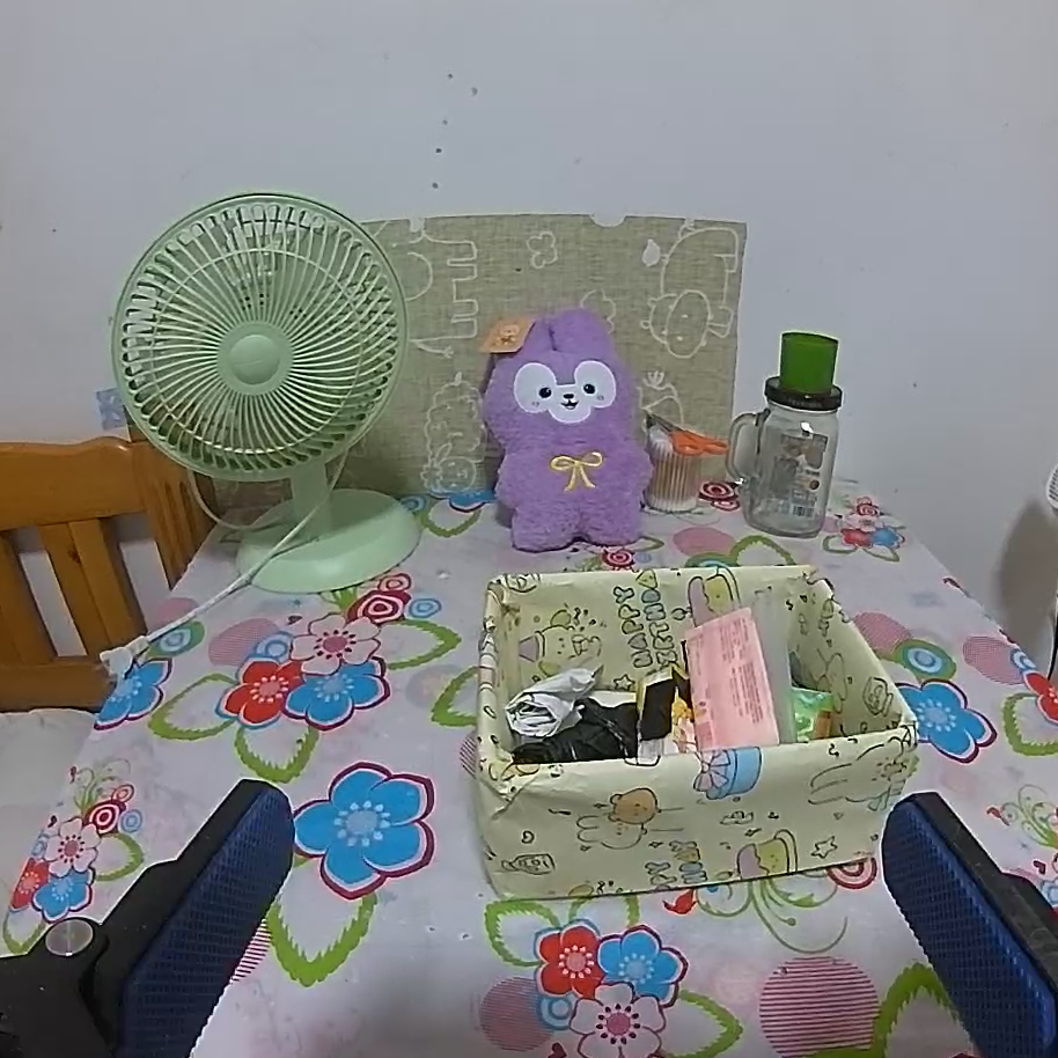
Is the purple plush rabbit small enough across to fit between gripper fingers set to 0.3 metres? Yes
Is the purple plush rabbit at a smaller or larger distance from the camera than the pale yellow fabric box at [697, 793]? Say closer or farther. Farther
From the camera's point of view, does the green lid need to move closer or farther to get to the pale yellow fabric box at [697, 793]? Closer
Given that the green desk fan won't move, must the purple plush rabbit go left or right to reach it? Left
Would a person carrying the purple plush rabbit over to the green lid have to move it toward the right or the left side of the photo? Right
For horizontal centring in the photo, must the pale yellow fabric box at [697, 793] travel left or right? Left
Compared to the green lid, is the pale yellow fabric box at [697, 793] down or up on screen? Down
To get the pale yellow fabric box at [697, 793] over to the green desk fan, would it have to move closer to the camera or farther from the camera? Farther
